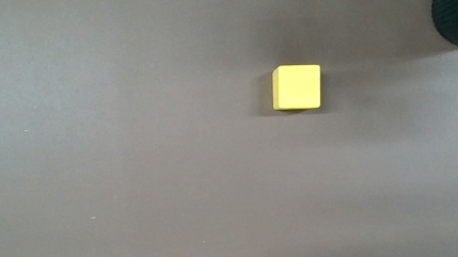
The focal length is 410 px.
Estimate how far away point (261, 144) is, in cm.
54.6
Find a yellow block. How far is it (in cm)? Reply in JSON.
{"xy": [296, 82], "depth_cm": 48.3}
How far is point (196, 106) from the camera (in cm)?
53.9
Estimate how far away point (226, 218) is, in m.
0.561
